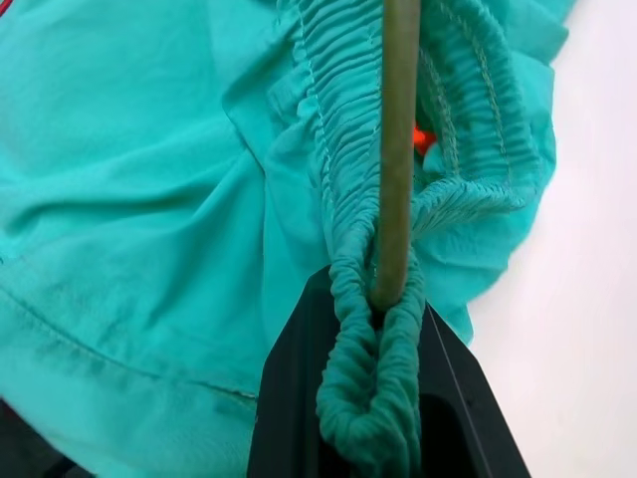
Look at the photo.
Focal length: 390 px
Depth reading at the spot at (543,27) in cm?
17.9 centimetres

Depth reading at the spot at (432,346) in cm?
6.3 centimetres

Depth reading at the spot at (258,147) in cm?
12.2 centimetres

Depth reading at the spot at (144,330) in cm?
10.6 centimetres

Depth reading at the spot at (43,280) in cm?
10.5 centimetres

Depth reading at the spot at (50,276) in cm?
10.6 centimetres

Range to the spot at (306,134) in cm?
11.0 centimetres

